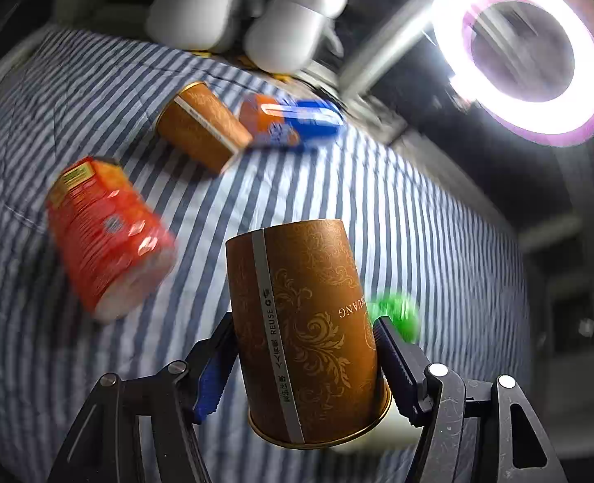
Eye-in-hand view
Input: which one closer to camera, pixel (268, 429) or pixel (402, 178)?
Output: Pixel (268, 429) is in front.
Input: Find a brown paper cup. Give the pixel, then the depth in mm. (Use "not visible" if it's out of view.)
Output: (307, 324), 81 millimetres
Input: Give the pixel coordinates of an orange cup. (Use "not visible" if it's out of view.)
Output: (106, 233)
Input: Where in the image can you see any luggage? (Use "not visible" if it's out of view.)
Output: not visible
